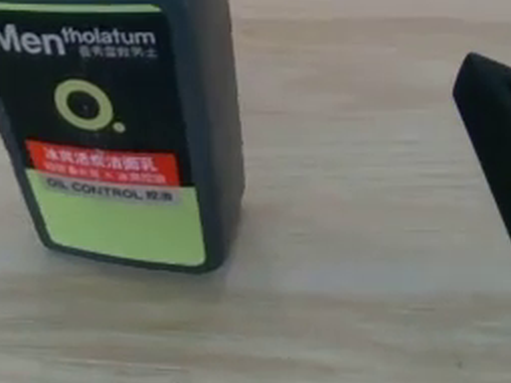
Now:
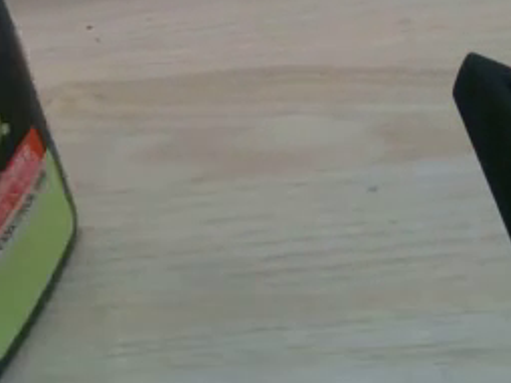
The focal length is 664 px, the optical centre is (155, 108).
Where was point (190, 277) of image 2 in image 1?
[342, 186]
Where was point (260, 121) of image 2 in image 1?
[398, 63]
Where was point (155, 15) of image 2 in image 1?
out of view
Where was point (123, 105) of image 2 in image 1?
[266, 41]
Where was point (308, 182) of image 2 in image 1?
[449, 117]
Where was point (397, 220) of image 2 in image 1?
out of view
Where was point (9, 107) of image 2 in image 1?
moved
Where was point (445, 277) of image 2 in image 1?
out of view
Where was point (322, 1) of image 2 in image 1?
out of view
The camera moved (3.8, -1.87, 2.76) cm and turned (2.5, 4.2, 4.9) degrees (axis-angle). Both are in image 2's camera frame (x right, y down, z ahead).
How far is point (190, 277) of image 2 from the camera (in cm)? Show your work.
Same point in image 1: (342, 186)
Lens distortion: small
Corrected for the turn = (342, 186) rotated by (-2.5, -4.2, -4.9) degrees = (298, 200)
Shift in x = 298 − 190 = 108 px
Pixels from centre = 298 − 155 = 143 px
Depth = (focal length × move right − pixels from centre × move ahead) / shift = (664 × 3.8 − 143 × 2.76) / 108 = (2523.2 − 394.68) / 108 = 2128.52 / 108 = 19.7 cm
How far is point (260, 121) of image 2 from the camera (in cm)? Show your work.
Same point in image 1: (398, 63)
Lens distortion: small
Corrected for the turn = (398, 63) rotated by (-2.5, -4.2, -4.9) degrees = (340, 75)
Shift in x = 340 − 260 = 80 px
Pixels from centre = 340 − 155 = 185 px
Depth = (focal length × move right − pixels from centre × move ahead) / shift = (664 × 3.8 − 185 × 2.76) / 80 = (2523.2 − 510.6) / 80 = 2012.6 / 80 = 25.2 cm
